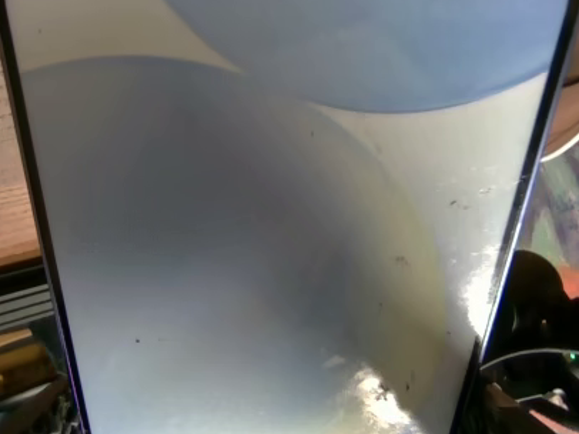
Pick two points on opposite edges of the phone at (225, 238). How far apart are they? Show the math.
Actual span ≈ 7.6 cm
Edge pixels: (40, 238), (514, 238)
Span in pixels = 514 - 40 = 474 px
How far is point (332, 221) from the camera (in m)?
0.07
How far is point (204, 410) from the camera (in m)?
0.09
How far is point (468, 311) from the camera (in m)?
0.08
